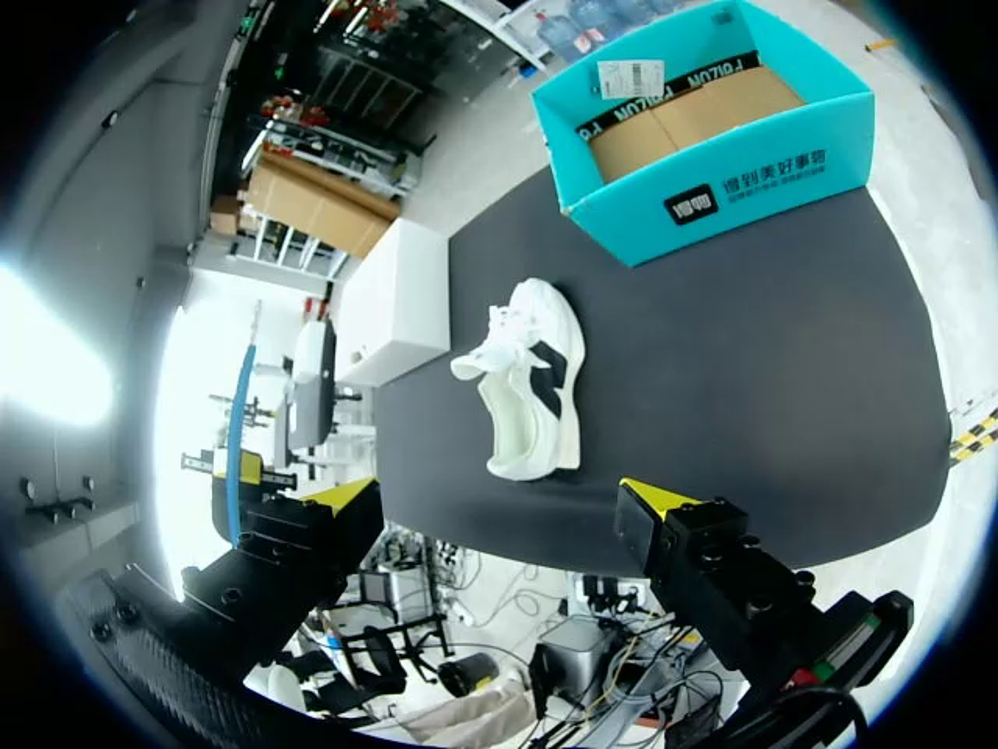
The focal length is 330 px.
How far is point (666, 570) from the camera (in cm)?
7.0
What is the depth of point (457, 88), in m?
2.515
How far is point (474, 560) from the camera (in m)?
1.609
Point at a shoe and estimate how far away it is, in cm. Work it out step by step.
Location: (527, 359)
Edge pixels: (500, 307), (559, 467)
Apparent span = √((559 - 500)² + (467 - 307)²) = 171 px
Physical span ≈ 23.4 cm
Depth = focal length × physical span / apparent span = 330 × 23.4 / 171 = 45.2 cm
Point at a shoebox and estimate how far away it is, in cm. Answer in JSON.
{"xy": [708, 124], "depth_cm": 31.7}
